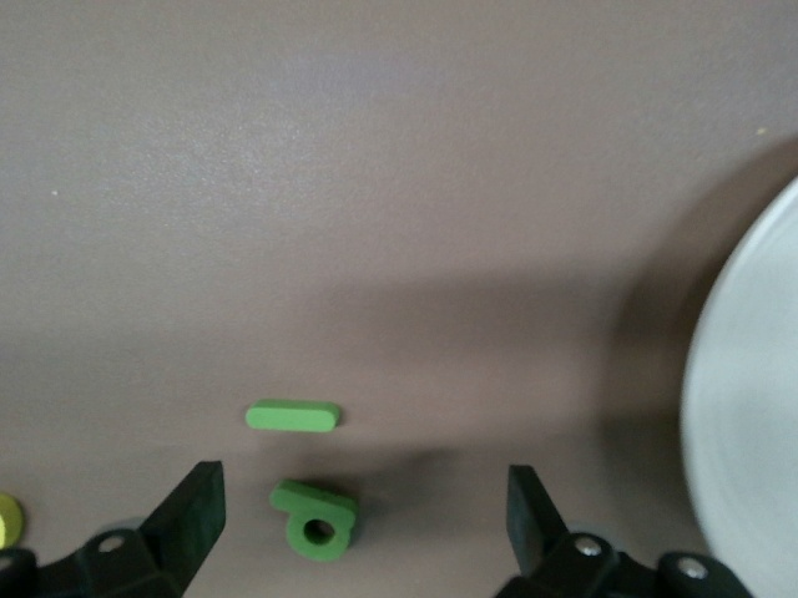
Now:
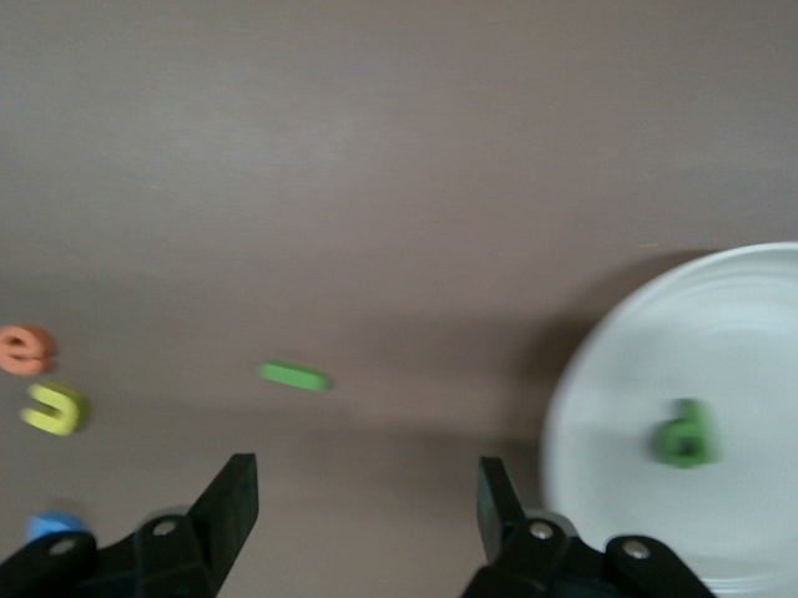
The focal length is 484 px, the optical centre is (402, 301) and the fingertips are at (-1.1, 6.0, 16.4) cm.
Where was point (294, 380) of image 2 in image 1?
[297, 423]
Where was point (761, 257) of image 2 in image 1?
out of view
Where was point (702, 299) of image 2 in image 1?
out of view
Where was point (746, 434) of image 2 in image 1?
out of view
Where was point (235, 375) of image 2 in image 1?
[214, 431]
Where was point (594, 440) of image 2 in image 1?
[743, 421]
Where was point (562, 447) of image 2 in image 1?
[704, 439]
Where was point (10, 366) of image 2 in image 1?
out of view
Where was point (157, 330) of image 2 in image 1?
[95, 389]
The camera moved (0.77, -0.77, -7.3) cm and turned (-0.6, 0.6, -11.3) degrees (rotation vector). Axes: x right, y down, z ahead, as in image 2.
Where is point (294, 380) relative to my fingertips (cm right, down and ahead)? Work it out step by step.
In image 1: (297, 423)
Lens distortion: small
Corrected for the turn = (297, 423) rotated by (0.6, -0.6, 11.3) degrees = (271, 395)
Disparity in x = 271 − 294 = -23 px
Pixels from centre = 271 − 402 = -131 px
Depth = (focal length × move right − pixels from centre × move ahead) ÷ disparity = (484 × 0.77 − (-131) × (-7.3)) ÷ (-23) = (372.68 − 956.3) ÷ (-23) = -583.62 ÷ (-23) = 25.4 cm
Right of the camera = (x − centre x) × depth ÷ focal length = (294 − 402) × 25.4 ÷ 484 = -5.7 cm
Down from the camera = (y − centre y) × depth ÷ focal length = (380 − 301) × 25.4 ÷ 484 = 4.1 cm
From the fingertips = (right, down, depth) − fingertips = (-5.7, 4.1, 25.4) − (-1.1, 6.0, 16.4) = (-4.6, -1.9, 9.0) cm
Between the fingers? no
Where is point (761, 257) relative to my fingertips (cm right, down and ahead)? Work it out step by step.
In image 1: out of view, so can't triangulate
Depth by eye ≈ 21.0 cm
Right of the camera ≈ 15.8 cm
Down from the camera ≈ -1.9 cm
From the fingertips = (right, down, depth) − fingertips = (15.8, -1.9, 21.0) − (-1.1, 6.0, 16.4) = (16.9, -7.9, 4.6) cm
Between the fingers? no
